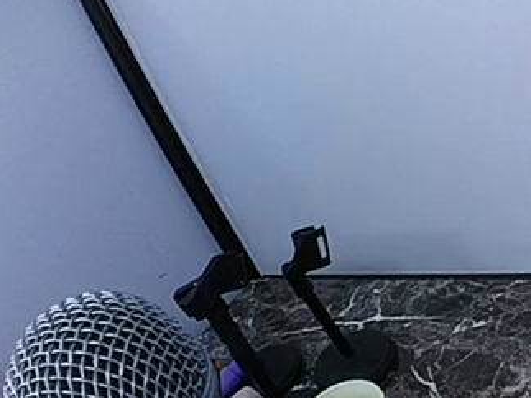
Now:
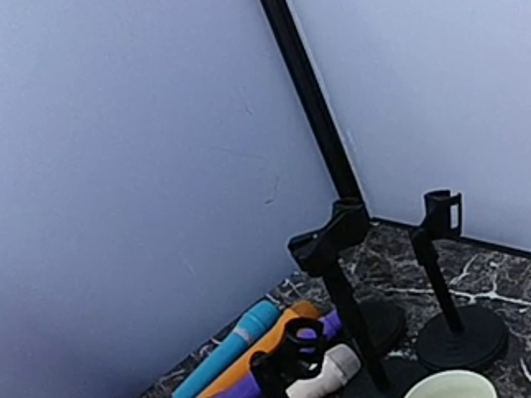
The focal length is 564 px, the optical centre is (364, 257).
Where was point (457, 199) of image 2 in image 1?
[321, 231]
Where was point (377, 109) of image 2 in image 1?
[246, 171]
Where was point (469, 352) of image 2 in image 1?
[362, 370]
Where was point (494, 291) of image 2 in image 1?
[379, 314]
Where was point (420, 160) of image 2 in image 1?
[293, 210]
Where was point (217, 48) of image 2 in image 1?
[93, 137]
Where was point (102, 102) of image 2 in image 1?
out of view
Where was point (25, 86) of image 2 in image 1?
out of view
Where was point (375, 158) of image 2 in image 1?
[254, 218]
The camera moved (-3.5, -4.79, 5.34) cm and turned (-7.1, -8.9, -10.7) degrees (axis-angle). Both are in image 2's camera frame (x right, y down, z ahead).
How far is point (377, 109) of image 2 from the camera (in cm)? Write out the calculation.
In image 1: (246, 171)
Lens distortion: small
Without the rotation = (246, 171) rotated by (7.1, 8.9, 10.7) degrees = (357, 88)
Parallax in y = 88 − 109 = -21 px
Pixels from centre = 88 − 257 = -169 px
Depth = (focal length × move down − pixels from centre × move ahead) ÷ parallax = (564 × (-4.79) − (-169) × 5.34) ÷ (-21) = (-2701.56 − (-902.46)) ÷ (-21) = -1799.1 ÷ (-21) = 85.7 cm
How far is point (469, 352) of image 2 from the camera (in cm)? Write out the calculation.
In image 1: (362, 370)
Lens distortion: small
Without the rotation = (362, 370) rotated by (7.1, 8.9, 10.7) degrees = (435, 305)
Parallax in y = 305 − 352 = -47 px
Pixels from centre = 305 − 257 = 48 px
Depth = (focal length × move down − pixels from centre × move ahead) ÷ parallax = (564 × (-4.79) − 48 × 5.34) ÷ (-47) = (-2701.56 − 256.32) ÷ (-47) = -2957.88 ÷ (-47) = 62.9 cm
